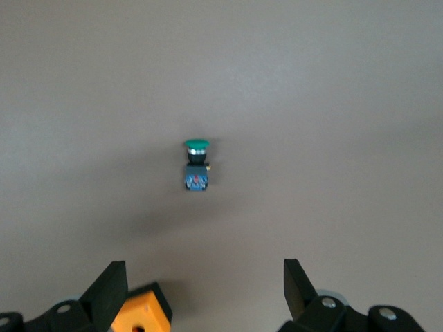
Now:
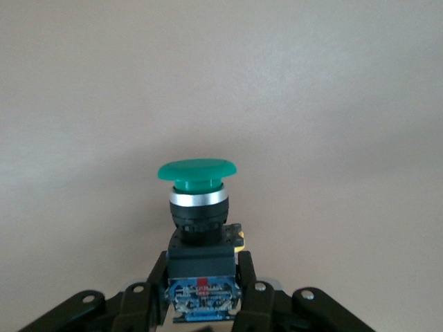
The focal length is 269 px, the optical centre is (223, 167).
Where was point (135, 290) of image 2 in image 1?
on the gripper
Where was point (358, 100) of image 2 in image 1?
[265, 123]
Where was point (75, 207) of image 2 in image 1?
[60, 188]
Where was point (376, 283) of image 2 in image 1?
[277, 252]
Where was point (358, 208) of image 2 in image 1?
[264, 198]
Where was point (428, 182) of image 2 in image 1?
[312, 182]
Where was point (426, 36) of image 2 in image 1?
[308, 84]
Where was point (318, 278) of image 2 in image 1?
[236, 247]
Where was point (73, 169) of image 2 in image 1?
[60, 159]
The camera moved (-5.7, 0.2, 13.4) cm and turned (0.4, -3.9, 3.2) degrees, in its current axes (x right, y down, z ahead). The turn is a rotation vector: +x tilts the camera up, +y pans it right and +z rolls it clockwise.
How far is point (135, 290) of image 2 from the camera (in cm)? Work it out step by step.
Same point in image 1: it moves with the camera, so can't triangulate
Depth by eye ~ 11.4 cm
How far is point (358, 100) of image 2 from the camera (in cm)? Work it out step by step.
Same point in image 1: (265, 123)
Lens distortion: small
Corrected for the turn = (265, 123) rotated by (-0.4, 3.9, -3.2) degrees = (281, 122)
Shift in x = 281 - 358 = -77 px
Pixels from centre = 281 - 223 = 58 px
Depth = (focal length * move right - pixels from centre * move ahead) / shift = (269 * (-5.7) - 58 * 13.4) / (-77) = (-1533.3 - 777.2) / (-77) = -2310.5 / (-77) = 30.0 cm
